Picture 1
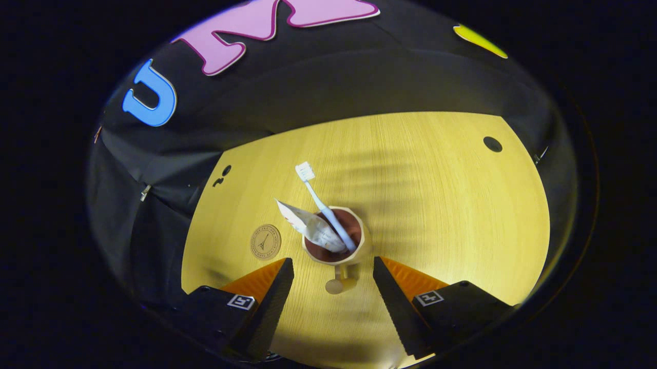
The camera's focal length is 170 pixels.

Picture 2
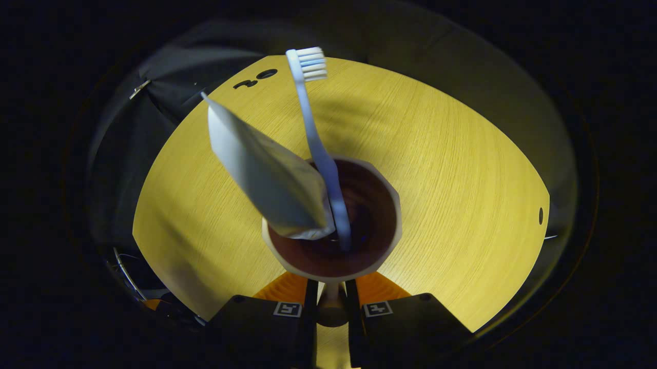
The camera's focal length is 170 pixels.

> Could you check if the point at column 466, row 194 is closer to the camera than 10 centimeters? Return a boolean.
false
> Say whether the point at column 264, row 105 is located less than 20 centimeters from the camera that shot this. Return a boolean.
false
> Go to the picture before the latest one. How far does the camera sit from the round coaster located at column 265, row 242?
31.9 centimeters
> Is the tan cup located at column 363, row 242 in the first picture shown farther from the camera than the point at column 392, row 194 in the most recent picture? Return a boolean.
true
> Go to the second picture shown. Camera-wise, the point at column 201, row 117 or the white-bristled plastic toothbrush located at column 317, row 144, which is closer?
the white-bristled plastic toothbrush located at column 317, row 144
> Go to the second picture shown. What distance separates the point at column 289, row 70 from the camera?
27.5 centimeters
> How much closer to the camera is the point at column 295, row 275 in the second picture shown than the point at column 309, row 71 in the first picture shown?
13.8 centimeters
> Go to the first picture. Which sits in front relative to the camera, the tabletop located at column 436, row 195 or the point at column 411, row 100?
the tabletop located at column 436, row 195
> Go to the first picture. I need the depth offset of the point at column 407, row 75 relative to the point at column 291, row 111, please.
-14.7 centimeters
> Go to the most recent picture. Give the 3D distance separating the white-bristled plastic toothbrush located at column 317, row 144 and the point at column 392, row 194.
5.4 centimeters
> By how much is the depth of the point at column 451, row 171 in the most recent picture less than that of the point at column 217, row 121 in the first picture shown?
18.5 centimeters
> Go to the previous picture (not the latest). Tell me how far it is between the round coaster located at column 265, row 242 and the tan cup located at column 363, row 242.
24.2 centimeters
